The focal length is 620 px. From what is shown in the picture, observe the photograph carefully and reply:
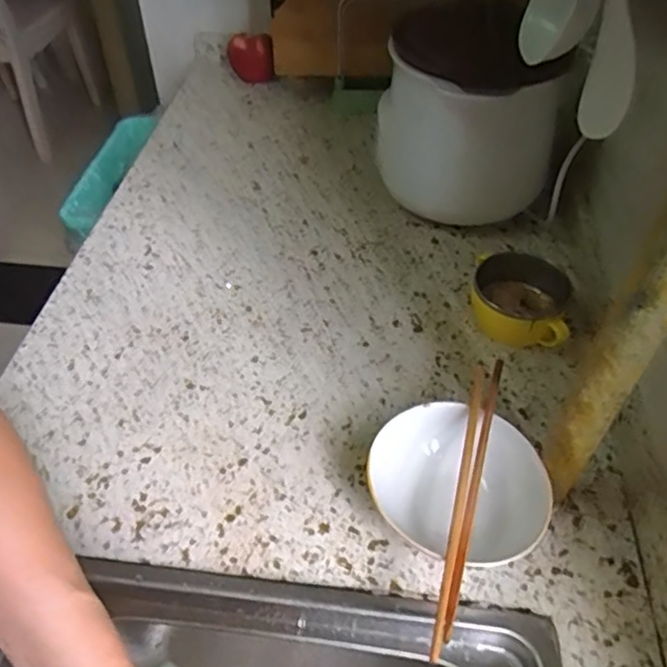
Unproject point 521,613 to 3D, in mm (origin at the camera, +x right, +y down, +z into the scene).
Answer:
(137, 204, 452)

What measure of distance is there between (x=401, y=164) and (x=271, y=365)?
12.01 inches

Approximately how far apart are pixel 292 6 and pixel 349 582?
2.549 feet

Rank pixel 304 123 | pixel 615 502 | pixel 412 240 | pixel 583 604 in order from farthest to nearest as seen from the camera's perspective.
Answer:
1. pixel 304 123
2. pixel 412 240
3. pixel 615 502
4. pixel 583 604

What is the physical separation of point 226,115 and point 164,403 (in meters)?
0.54

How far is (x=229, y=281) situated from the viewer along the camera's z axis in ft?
2.27

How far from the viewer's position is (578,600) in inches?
18.17

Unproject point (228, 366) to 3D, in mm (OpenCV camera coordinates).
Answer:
(-104, 33, 612)

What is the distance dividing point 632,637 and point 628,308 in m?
0.26

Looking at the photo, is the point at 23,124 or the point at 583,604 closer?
the point at 583,604

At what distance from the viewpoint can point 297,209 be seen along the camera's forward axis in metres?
0.78

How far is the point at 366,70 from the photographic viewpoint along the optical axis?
890 mm

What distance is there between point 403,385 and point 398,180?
294mm

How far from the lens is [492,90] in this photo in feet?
2.00

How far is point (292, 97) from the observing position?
3.230 ft

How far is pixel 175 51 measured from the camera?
3.466ft

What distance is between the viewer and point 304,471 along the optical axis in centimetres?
53.3

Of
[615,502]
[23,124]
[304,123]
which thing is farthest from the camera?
[23,124]

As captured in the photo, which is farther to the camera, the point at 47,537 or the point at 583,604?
the point at 583,604

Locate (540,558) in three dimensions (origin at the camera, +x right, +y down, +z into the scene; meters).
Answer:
(0.161, 0.175, 0.480)

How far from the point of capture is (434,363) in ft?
2.02

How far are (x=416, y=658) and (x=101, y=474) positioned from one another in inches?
11.62

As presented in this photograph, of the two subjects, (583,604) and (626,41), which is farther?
(583,604)
